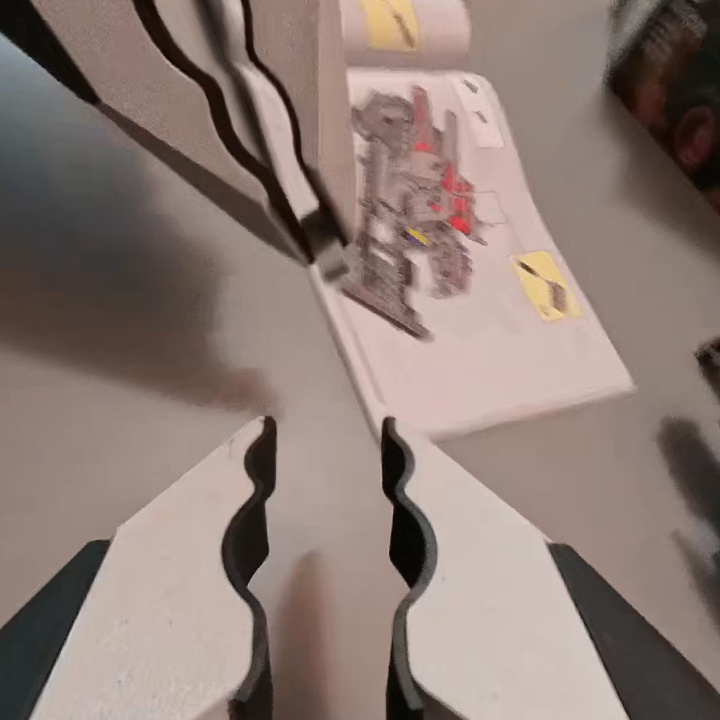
- How far back is pixel (462, 128) relative to pixel (173, 201), as seen by the camera?
- ~2.8 in
- How far back is pixel (606, 302) relative to pixel (139, 230), as seen by the camera?
- ~2.6 in
- How far back is pixel (556, 279) relative to pixel (195, 198), as seen by the camera?
- ~1.8 in
- Depth to pixel (581, 180), please.
- ~13.4 in
